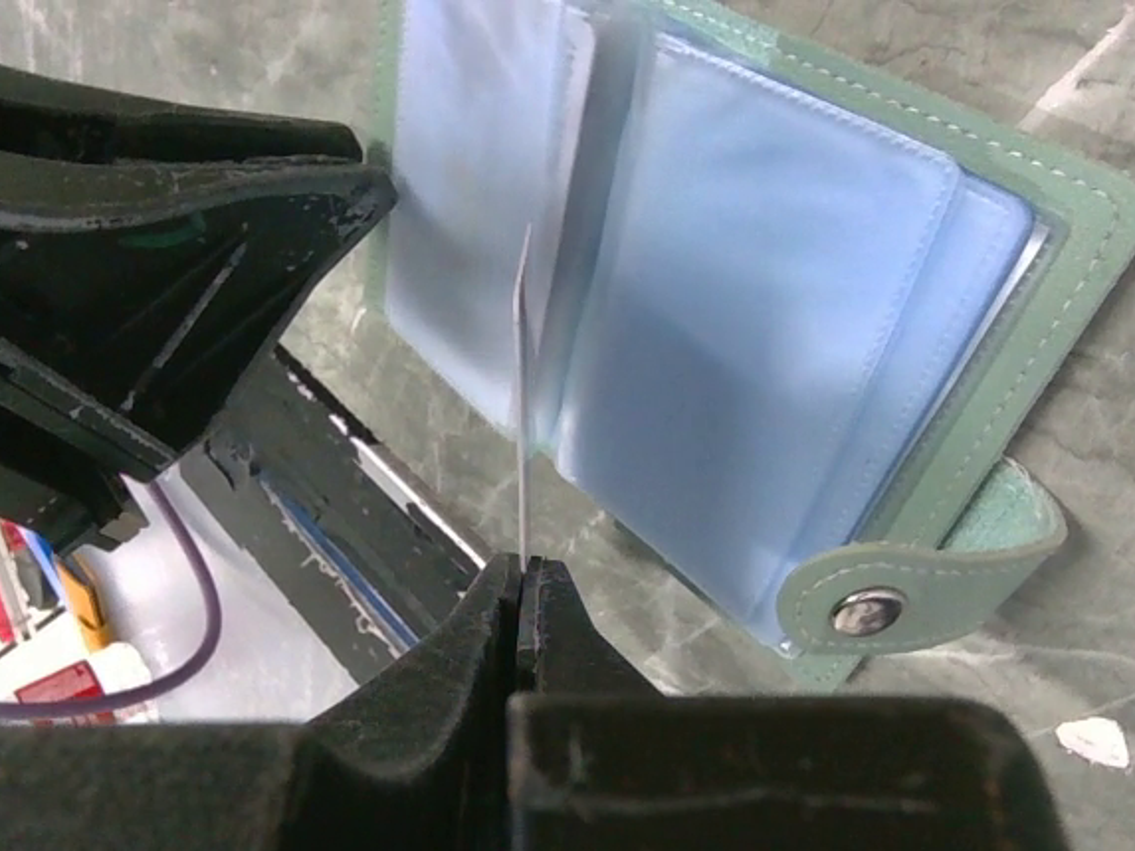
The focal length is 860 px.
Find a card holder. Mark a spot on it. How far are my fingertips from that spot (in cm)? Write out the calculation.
Where the fingertips would meet: at (530, 579), depth ≈ 14.9 cm
Card holder: at (797, 262), depth ≈ 13.3 cm
Forward = object depth − fingertip depth = 13.3 − 14.9 = -1.6 cm
Right of the fingertips ≈ 4.2 cm
Down from the fingertips ≈ -5.1 cm
Distance = √(forward² + right² + down²) = √((-1.6)² + 4.2² + (-5.1)²) = 6.8 cm
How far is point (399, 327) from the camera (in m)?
0.220
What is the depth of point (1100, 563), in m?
0.124
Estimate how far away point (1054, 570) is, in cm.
12.9
